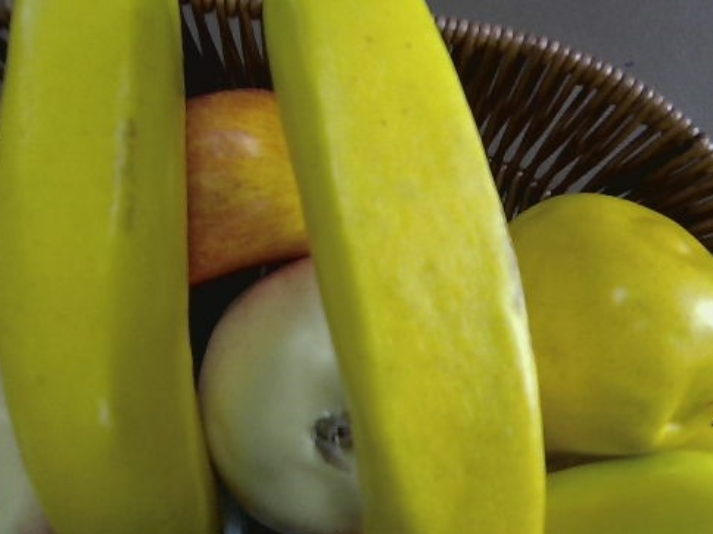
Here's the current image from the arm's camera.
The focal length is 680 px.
Estimate the extra distance from the camera to point x=562, y=41 compared with point x=451, y=499. Answer in a sentence.
Point x=562, y=41 is more remote from the camera than point x=451, y=499 by 11.6 cm.
camera to point x=19, y=377 distance pls
Answer in a sentence.
Relative to the camera, point x=19, y=377 sits at a depth of 14.9 cm.
Please tell me whether point x=376, y=365 or point x=108, y=344 is farther from the camera. Answer in a sentence.
Of point x=376, y=365 and point x=108, y=344, the one farther from the camera is point x=108, y=344.
distance point x=99, y=353 and point x=482, y=89
Answer in a sentence.
The distance from point x=99, y=353 to point x=482, y=89 is 13.0 cm.
distance from camera to point x=482, y=89? Answer in a sentence.
Relative to the camera, point x=482, y=89 sits at a depth of 20.3 cm.
How far is point x=99, y=353 from me, looking through this camera? Answer in a sentence.
Measured from the camera, point x=99, y=353 is 14.7 cm away.
How far does point x=562, y=41 sit from point x=108, y=344? Answer in a sentence.
Going straight from point x=108, y=344 to point x=562, y=41 covers 17.6 cm.
